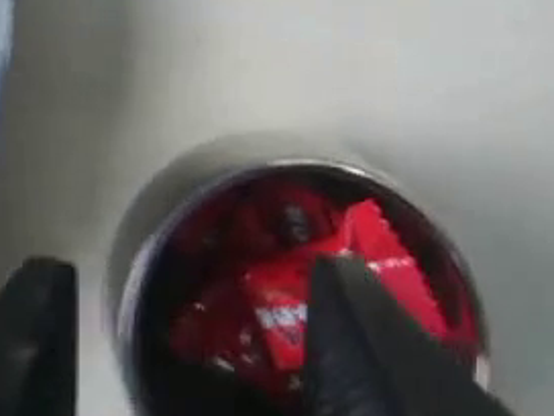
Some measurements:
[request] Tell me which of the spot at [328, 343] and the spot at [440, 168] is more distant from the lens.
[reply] The spot at [440, 168].
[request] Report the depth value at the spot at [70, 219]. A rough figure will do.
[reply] 25 cm.
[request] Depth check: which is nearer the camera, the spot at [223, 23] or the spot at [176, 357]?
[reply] The spot at [176, 357].
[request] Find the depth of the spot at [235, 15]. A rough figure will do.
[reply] 25 cm.
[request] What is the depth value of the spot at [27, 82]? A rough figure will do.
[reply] 25 cm.
